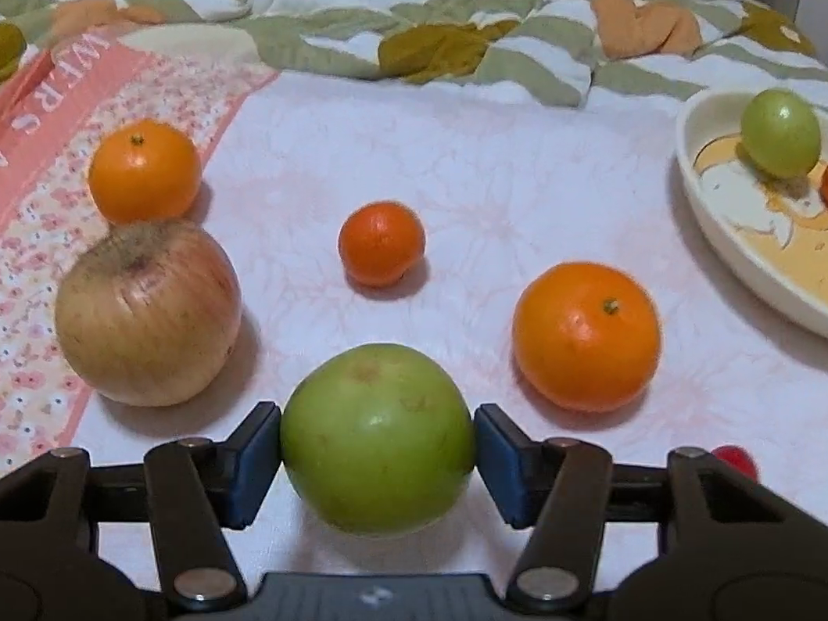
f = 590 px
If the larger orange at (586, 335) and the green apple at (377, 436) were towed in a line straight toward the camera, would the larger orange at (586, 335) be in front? no
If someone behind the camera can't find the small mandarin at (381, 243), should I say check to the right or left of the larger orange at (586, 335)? left
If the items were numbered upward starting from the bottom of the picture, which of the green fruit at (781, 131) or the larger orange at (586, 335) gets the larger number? the green fruit
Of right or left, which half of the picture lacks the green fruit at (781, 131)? left
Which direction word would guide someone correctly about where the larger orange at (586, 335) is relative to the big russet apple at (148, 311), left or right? right
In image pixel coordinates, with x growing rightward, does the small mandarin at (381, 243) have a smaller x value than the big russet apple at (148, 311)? no
